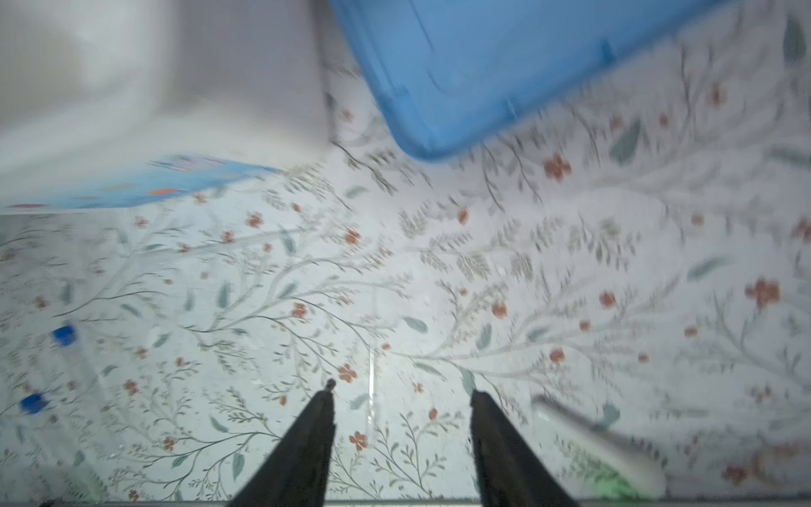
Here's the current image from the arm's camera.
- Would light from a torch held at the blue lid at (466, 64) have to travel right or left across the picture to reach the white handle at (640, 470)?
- right
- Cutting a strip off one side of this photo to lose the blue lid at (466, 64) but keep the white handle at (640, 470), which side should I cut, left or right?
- left
